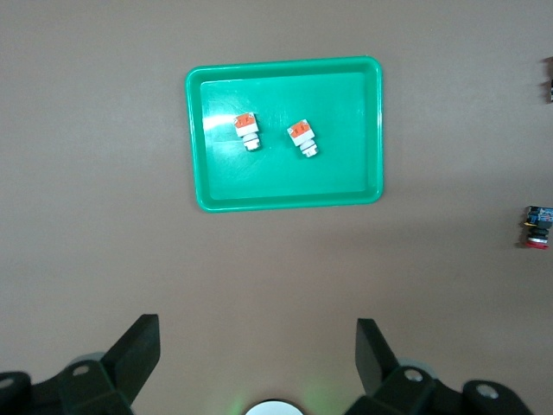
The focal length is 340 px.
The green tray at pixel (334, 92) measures 33.4 cm across.
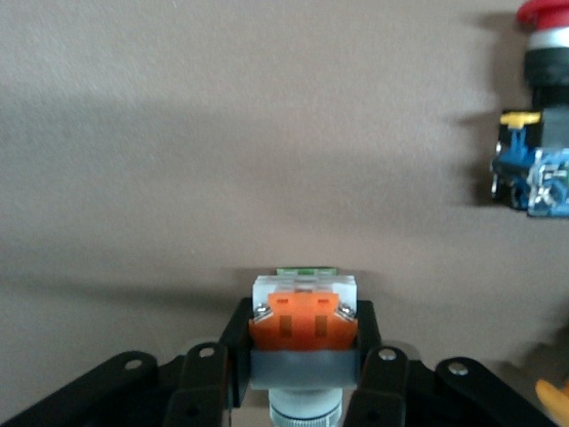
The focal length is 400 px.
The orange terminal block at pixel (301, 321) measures 2.0 cm across.
